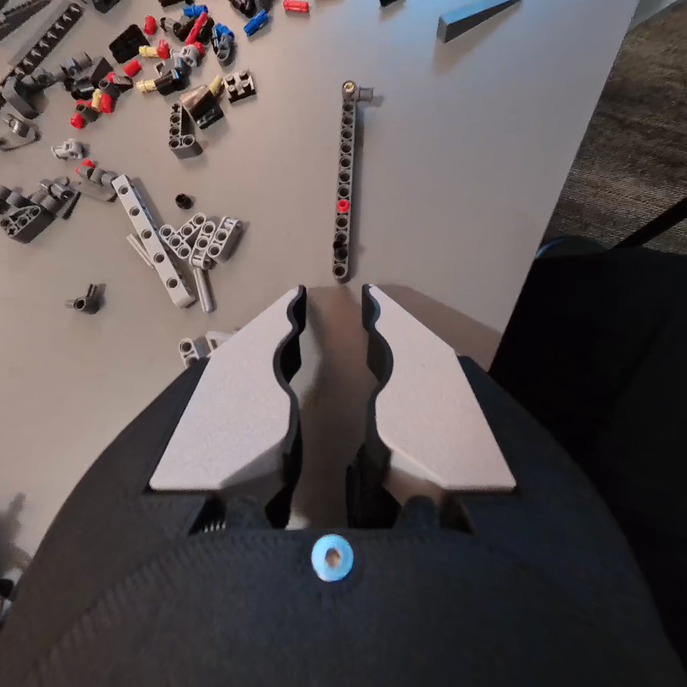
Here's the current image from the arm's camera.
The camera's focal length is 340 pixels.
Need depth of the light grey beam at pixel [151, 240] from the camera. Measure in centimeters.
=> 16.4 cm
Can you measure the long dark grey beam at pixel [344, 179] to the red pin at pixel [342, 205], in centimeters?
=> 1.6 cm
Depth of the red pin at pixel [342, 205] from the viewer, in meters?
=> 0.155 m
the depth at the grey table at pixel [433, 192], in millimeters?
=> 158 mm
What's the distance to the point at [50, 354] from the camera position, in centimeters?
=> 16.8 cm
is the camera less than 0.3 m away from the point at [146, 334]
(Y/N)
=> Y
